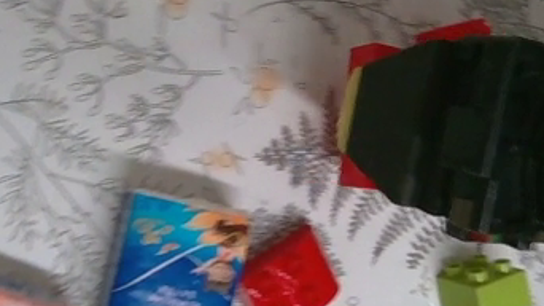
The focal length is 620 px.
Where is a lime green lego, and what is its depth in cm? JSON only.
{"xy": [482, 290], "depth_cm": 29.5}
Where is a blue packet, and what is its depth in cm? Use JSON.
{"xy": [182, 251], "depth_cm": 25.0}
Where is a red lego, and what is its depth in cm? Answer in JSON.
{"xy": [288, 282], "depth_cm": 27.5}
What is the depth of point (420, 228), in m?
0.322
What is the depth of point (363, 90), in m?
0.237
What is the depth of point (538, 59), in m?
0.187
